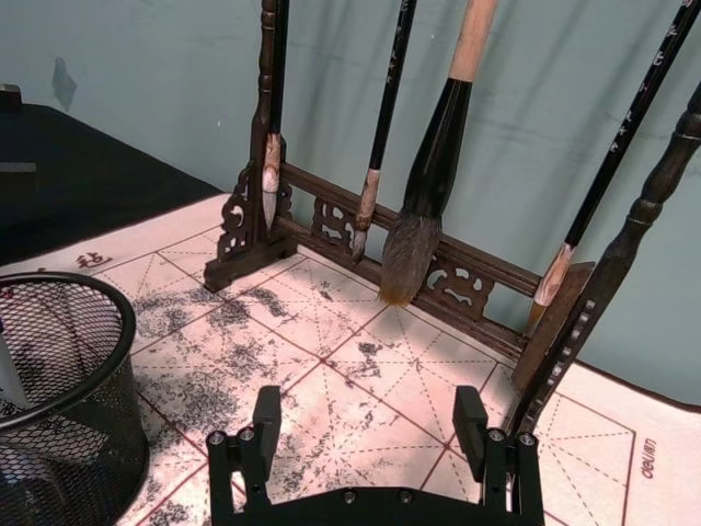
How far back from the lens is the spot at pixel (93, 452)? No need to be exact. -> It's roughly 18 cm from the lens.
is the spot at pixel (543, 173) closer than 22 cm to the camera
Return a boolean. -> False
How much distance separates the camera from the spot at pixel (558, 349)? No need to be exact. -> About 24 cm from the camera.
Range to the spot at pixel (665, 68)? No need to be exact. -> 17 cm, roughly.
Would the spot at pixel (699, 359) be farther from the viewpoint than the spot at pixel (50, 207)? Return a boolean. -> False
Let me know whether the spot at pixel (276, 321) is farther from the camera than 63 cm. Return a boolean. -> False
